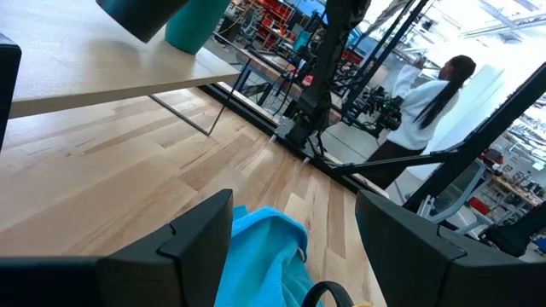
* **estimated 3D distance, the point at column 461, row 165 to the point at column 466, row 35:** 4.406 metres
* **estimated 3D distance, the point at column 495, row 198 to the point at column 368, row 165:** 4.255 metres
* **estimated 3D distance, the point at column 262, row 27 to the point at column 74, row 79:** 4.466 metres
* **farther of the point at column 466, row 35 and the point at column 74, row 79:** The point at column 466, row 35
* **depth reading for the point at column 368, row 165:** 0.751 metres
* **the point at column 155, row 239 depth from viewpoint:** 0.067 metres
* **the point at column 495, row 198 depth:** 3.856 metres
* **the point at column 262, row 27 depth value:** 4.235 metres
